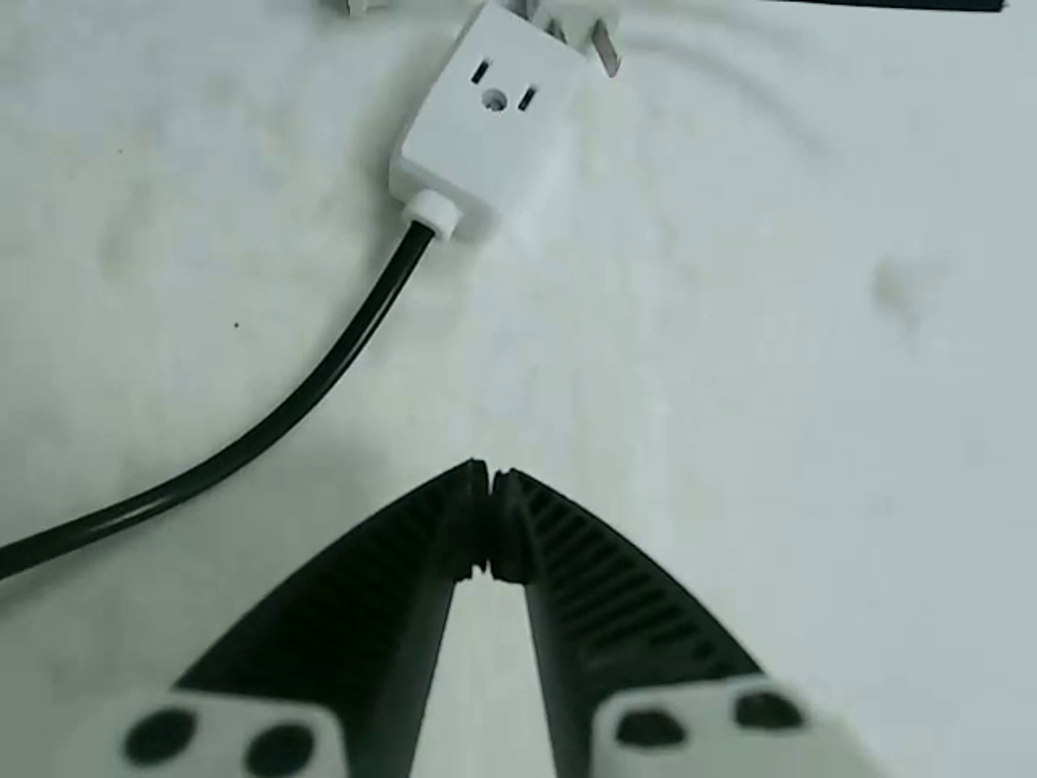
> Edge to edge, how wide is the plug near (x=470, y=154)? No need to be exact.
3 cm, roughly.
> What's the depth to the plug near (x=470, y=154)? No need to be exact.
Depth: 16 cm.
